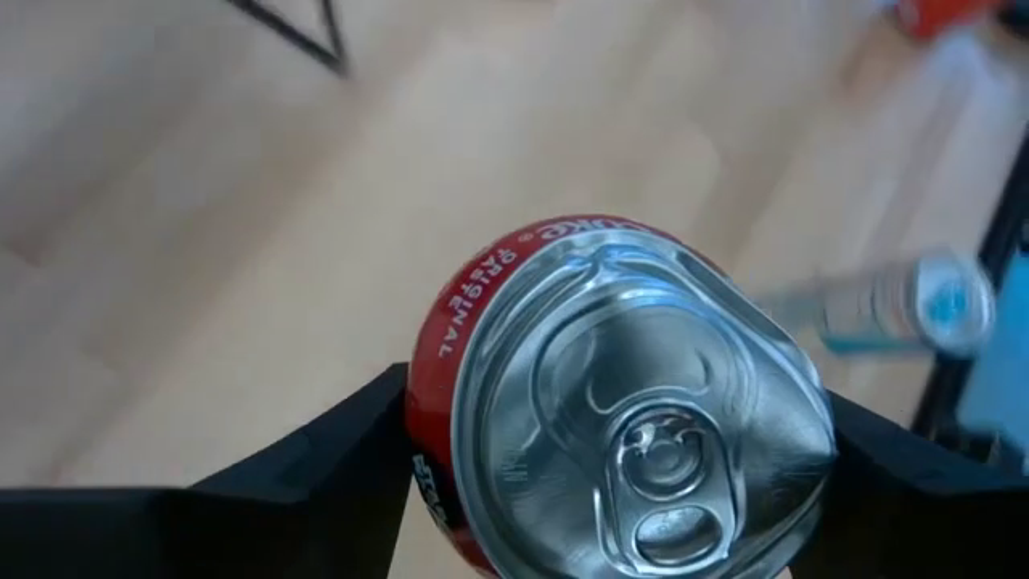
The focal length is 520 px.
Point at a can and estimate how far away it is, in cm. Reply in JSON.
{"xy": [619, 418], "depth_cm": 7.0}
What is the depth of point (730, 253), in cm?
40.1
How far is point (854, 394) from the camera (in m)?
0.40
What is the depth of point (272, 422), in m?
0.32
